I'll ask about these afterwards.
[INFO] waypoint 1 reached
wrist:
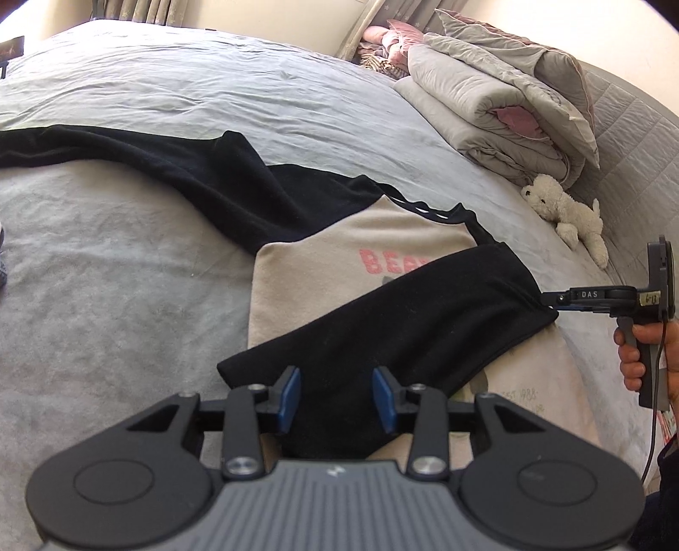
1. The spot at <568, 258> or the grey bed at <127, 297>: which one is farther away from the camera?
spot at <568, 258>
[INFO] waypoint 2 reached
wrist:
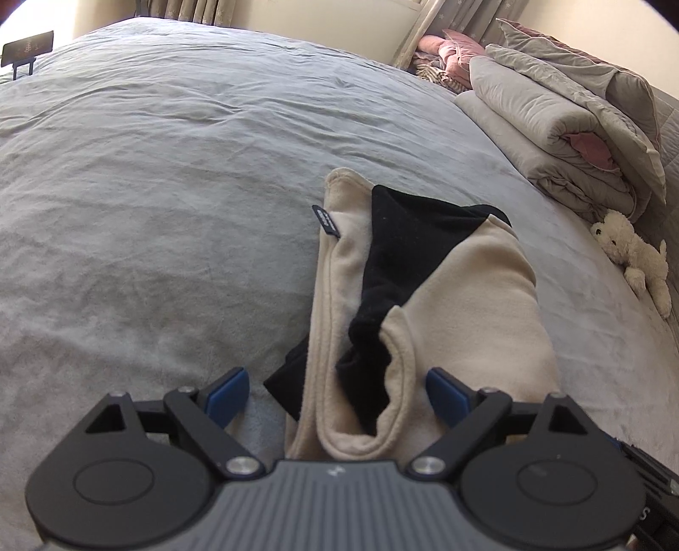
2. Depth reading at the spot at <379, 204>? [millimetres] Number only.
221
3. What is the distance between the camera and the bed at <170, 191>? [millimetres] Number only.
219
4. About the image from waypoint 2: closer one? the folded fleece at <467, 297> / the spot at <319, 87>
folded fleece at <467, 297>
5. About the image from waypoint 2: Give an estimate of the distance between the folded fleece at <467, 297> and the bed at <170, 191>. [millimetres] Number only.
234
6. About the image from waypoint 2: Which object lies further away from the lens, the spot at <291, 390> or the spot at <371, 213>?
spot at <371, 213>
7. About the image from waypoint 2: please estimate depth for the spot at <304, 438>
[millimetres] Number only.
120
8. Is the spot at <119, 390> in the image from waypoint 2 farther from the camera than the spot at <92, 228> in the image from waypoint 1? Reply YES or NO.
NO
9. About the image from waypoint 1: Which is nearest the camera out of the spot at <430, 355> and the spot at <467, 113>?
spot at <430, 355>
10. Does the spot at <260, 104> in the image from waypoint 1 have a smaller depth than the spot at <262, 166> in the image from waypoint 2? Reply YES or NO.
NO
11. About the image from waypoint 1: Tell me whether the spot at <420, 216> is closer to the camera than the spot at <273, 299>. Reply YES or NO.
NO
